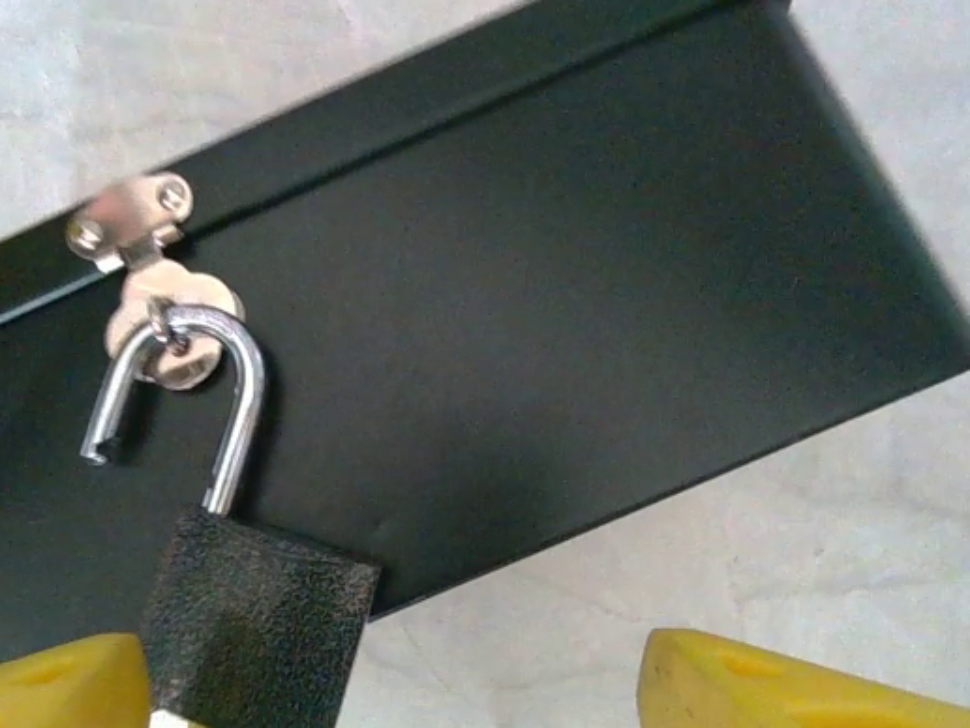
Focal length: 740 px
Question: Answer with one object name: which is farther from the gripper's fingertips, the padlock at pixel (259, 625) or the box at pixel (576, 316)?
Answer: the box

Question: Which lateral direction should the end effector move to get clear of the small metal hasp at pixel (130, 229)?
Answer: right

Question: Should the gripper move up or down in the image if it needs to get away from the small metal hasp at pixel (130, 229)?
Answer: down

